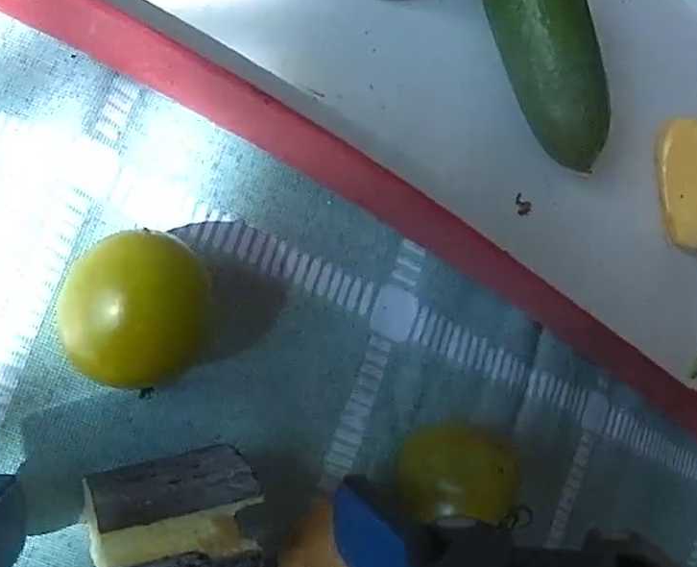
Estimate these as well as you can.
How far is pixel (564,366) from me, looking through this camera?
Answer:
Estimated at 0.228 m.
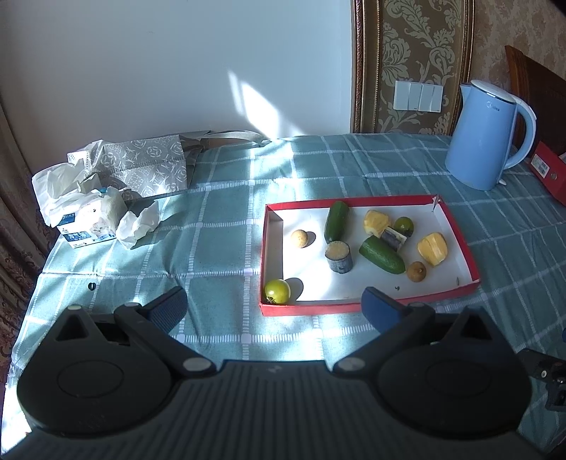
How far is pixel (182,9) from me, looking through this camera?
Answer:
Estimated at 0.494 m.
